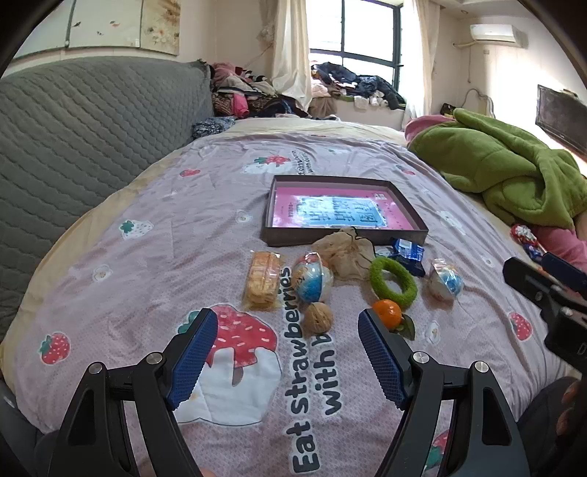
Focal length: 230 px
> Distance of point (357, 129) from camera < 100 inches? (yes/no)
yes
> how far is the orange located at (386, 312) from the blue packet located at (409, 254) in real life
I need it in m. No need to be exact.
0.13 metres
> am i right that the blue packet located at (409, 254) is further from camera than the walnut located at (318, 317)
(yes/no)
yes
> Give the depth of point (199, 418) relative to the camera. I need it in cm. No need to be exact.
16 centimetres
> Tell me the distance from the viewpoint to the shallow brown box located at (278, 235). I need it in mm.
365 millimetres
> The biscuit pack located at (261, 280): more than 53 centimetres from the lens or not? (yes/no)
no
